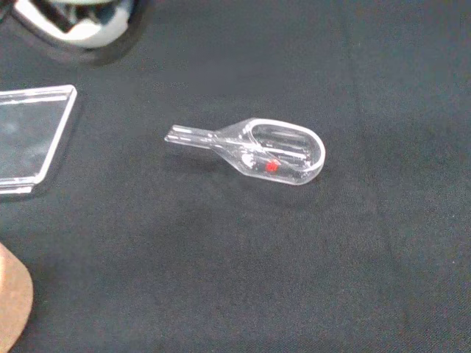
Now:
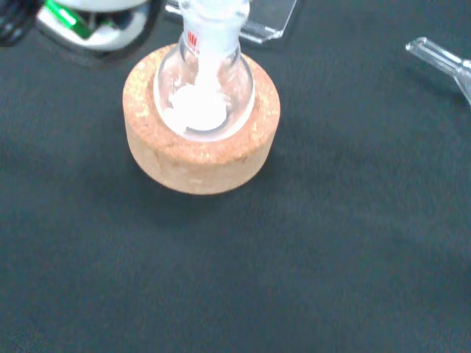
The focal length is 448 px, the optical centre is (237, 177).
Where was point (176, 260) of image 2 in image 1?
out of view
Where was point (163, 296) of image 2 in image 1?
out of view
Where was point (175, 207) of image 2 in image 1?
out of view
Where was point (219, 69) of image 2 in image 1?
out of view
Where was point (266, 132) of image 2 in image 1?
out of view
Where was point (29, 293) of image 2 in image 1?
out of view
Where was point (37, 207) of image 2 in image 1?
out of view
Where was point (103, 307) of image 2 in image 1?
out of view
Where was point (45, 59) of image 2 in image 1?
out of view
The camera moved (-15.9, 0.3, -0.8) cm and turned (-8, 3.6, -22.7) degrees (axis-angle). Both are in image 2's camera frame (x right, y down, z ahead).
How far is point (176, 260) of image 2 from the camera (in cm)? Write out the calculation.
Match in image 1: out of view, so can't triangulate
Estimated depth: about 20.9 cm
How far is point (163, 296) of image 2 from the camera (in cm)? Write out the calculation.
Match in image 1: out of view, so can't triangulate
Estimated depth: about 20.0 cm
